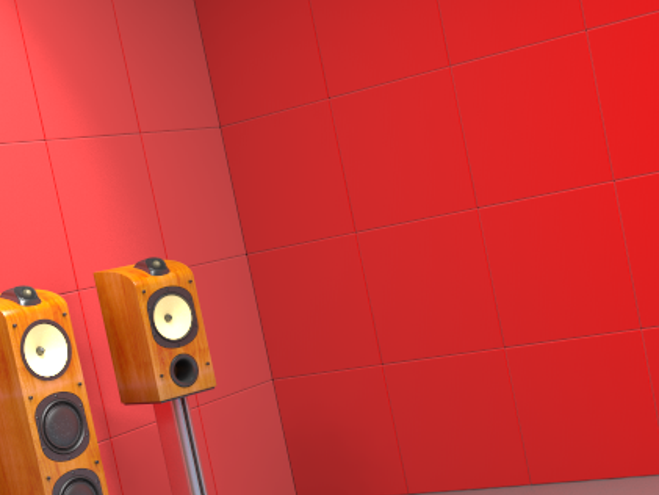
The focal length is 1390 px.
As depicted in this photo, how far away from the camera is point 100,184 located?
4741 millimetres

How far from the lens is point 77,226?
15.1ft

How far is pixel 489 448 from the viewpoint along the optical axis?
16.3 ft

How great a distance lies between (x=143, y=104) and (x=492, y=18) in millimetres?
1267

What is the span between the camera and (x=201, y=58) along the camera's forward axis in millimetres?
5368

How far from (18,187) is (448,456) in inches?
72.2

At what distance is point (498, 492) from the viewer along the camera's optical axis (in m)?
4.89

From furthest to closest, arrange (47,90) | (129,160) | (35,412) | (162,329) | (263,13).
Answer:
1. (263,13)
2. (129,160)
3. (47,90)
4. (162,329)
5. (35,412)

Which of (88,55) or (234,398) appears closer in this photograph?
(88,55)

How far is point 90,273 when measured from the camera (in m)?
4.61

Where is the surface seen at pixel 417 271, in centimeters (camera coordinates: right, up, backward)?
(32, -9, -504)

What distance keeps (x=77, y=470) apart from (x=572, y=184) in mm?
1993

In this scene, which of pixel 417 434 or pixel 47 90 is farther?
pixel 417 434

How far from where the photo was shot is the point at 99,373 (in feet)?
15.0

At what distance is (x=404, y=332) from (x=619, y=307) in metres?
0.82

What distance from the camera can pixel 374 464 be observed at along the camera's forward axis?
17.1 feet

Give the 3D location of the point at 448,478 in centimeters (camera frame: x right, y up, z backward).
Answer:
(44, -85, -507)

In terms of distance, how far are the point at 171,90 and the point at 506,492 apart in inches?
75.1

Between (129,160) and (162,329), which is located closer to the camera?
(162,329)

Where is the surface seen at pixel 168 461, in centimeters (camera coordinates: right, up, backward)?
(-49, -65, -416)

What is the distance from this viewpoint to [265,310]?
5.39 meters

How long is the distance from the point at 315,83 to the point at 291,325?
92 cm

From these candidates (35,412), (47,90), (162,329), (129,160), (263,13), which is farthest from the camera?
(263,13)
